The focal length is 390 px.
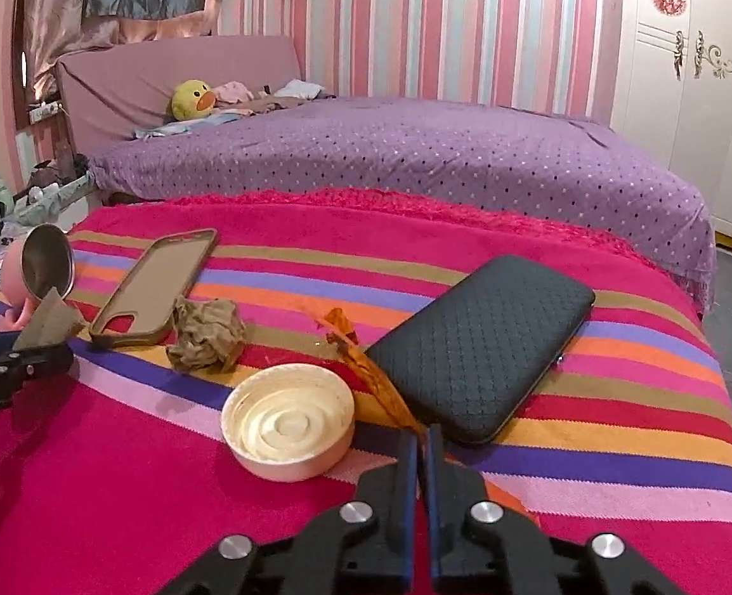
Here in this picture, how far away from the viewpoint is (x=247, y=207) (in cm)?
37.5

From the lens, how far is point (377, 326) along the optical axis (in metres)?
0.238

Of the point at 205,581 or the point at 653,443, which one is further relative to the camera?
the point at 653,443

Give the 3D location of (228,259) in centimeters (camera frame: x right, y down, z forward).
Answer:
(-11.8, -3.4, 32.0)

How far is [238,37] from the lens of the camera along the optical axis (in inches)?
81.93

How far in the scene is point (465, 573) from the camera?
0.179ft

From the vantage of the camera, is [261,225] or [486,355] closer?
[486,355]

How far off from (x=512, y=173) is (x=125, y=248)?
759 mm

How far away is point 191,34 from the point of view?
176.6cm

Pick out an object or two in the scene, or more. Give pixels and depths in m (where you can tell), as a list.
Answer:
- orange wrapper (379, 387)
- cream lid (287, 421): 0.172 m

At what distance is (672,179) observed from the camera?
2.452 ft

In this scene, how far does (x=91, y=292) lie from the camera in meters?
0.305

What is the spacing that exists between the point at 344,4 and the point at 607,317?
3.112 meters

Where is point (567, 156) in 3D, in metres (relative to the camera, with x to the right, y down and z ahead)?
(0.477, -0.359, 0.822)

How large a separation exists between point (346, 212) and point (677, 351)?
28.5 centimetres

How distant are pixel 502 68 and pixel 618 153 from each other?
1.776 metres

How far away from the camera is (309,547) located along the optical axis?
0.060m

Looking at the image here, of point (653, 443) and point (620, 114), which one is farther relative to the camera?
point (620, 114)
